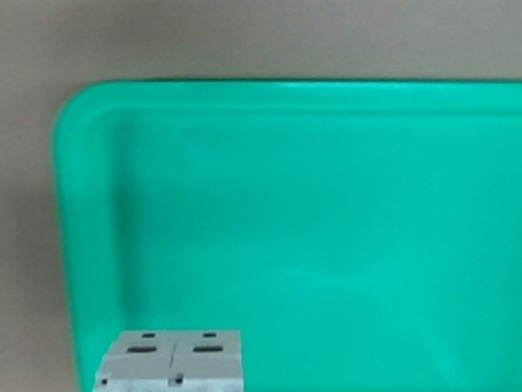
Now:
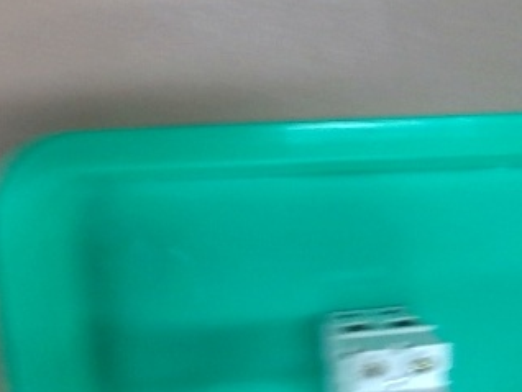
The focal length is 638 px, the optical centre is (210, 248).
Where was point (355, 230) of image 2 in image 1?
[297, 153]
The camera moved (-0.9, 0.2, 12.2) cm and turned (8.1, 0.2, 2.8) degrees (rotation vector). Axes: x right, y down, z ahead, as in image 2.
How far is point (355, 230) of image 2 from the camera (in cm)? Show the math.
In image 1: (297, 153)
Lens distortion: small
With the camera's turn undone = (297, 153) rotated by (-8.1, -0.2, -2.8) degrees = (291, 240)
Shift in x = 291 - 355 = -64 px
Pixels from centre = 291 - 210 = 81 px
Depth = (focal length × move right - pixels from centre × move ahead) / shift = (638 × (-0.9) - 81 × 12.2) / (-64) = (-574.2 - 988.2) / (-64) = -1562.4 / (-64) = 24.4 cm
